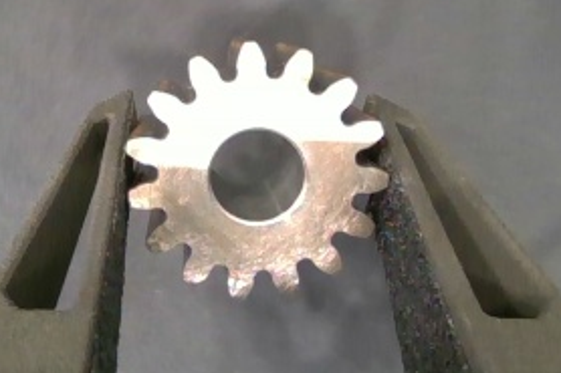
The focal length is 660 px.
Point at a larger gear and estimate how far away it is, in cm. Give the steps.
Pixel: (253, 103)
Opposite edges: (246, 45), (265, 270)
Size in the image = sqrt((265 - 246)^2 + (270 - 45)^2) = 226 px
True size: about 3.7 cm
Distance from the camera = focal length * true size / size in the image = 660 * 3.7 / 226 = 10.8 cm
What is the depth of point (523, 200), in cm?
18.3
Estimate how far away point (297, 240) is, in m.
0.107
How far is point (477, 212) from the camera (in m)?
0.091
